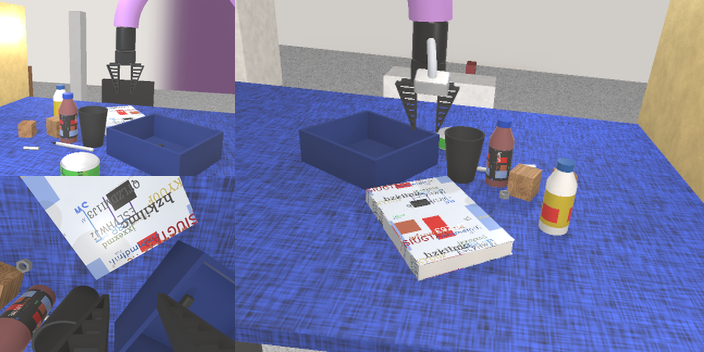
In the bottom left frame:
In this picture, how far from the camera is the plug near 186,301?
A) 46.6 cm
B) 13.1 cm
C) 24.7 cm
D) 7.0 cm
C
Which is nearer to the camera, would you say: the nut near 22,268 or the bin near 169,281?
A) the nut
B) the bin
B
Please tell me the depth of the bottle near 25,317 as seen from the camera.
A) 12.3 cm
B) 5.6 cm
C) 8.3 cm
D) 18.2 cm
D
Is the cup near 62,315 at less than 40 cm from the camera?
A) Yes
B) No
A
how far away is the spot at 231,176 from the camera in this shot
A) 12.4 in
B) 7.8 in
B
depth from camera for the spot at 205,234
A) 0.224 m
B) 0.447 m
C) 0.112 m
A
